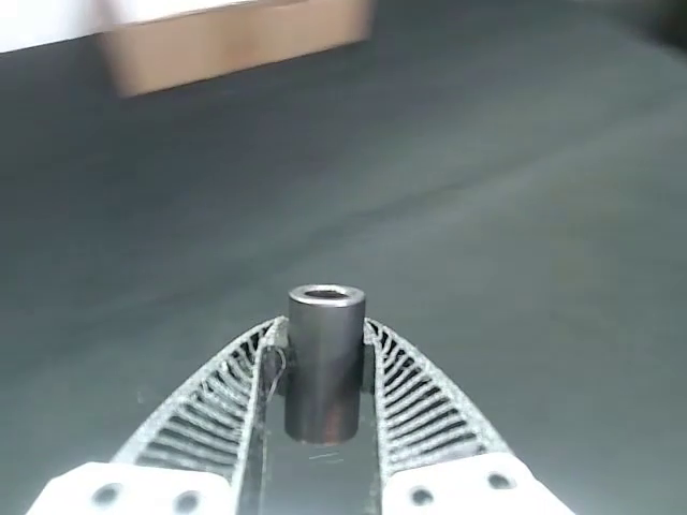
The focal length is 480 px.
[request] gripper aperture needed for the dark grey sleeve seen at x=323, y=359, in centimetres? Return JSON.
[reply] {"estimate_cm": 1.9}
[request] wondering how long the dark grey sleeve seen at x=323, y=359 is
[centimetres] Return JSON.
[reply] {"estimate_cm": 4.1}
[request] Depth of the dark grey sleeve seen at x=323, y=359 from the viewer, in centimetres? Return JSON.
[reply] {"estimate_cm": 11.9}
